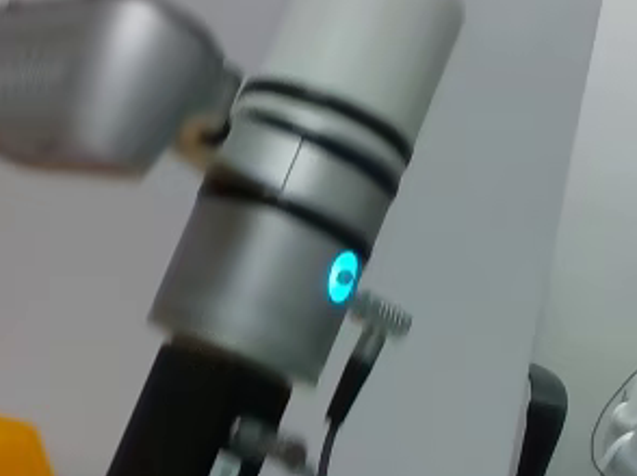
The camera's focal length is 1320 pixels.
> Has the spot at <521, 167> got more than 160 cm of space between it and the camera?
nope
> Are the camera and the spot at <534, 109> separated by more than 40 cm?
yep
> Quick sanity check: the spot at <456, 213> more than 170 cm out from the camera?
nope
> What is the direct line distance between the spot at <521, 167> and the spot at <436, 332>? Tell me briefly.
Straight line: 12.2 cm.
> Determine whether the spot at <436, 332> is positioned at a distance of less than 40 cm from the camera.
nope
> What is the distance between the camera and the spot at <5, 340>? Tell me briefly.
91.5 cm.
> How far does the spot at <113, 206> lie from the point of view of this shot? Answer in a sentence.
That's 90.3 cm.
